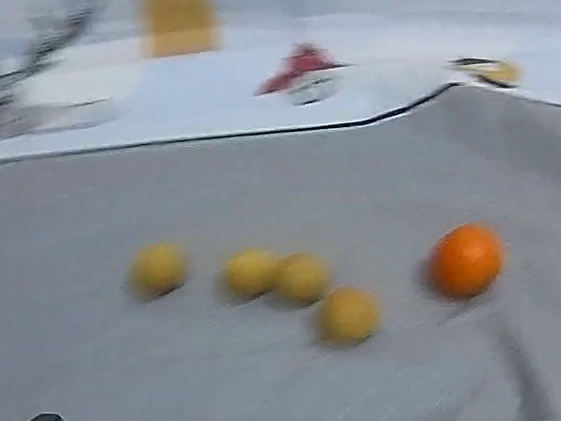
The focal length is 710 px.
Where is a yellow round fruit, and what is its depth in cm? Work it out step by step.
Position in the image: (349, 313)
Opposite edges: (318, 316), (379, 316)
Size in pixels = 379 - 318 = 61 px
Actual size ≈ 2.9 cm
Depth = focal length · actual size / size in pixels = 710 · 2.9 / 61 = 33.8 cm
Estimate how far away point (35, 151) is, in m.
0.477
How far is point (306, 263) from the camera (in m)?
0.352
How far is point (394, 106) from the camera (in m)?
0.485
